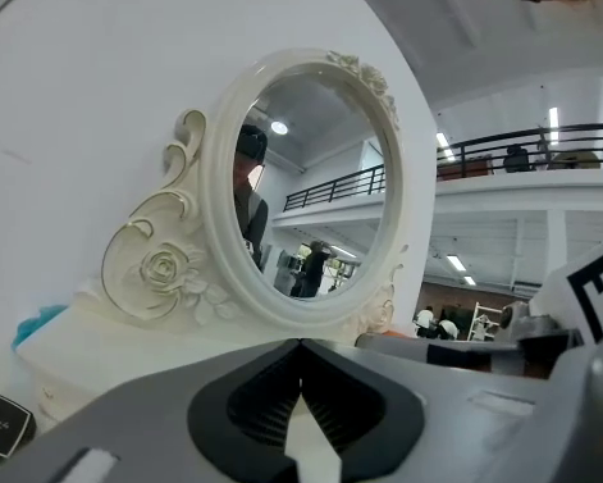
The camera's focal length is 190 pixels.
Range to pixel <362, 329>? 18.0 in
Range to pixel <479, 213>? 77.1 in
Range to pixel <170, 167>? 9.1 in
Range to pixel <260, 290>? 11.6 in
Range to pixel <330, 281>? 16.8 in
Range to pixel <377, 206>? 20.7 in
